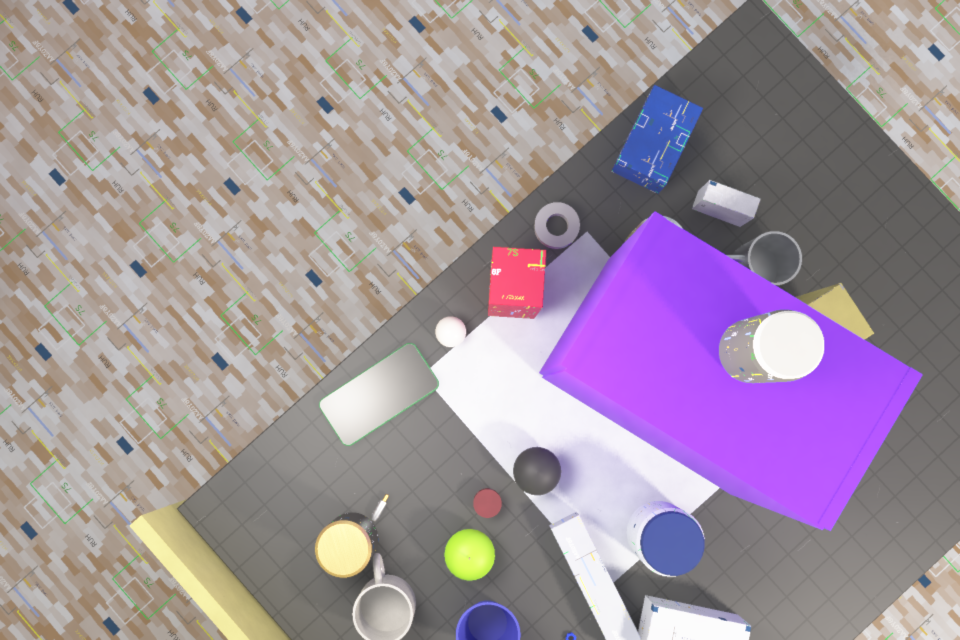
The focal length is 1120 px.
1. Depth reading at the surface at x=543, y=219? Tell me briefly.
1.6 metres.
2. Compute the depth of the ball near x=450, y=331 in camera coordinates. Tell me briefly.
Its depth is about 1.5 metres.
3. For the surface at x=329, y=351 and the phone near x=379, y=394, which is farther from the camera? Tell me briefly.
My answer is the surface at x=329, y=351.
4. Compute the depth of the surface at x=455, y=552 in camera coordinates. Tell me briefly.
Close to 1.5 metres.
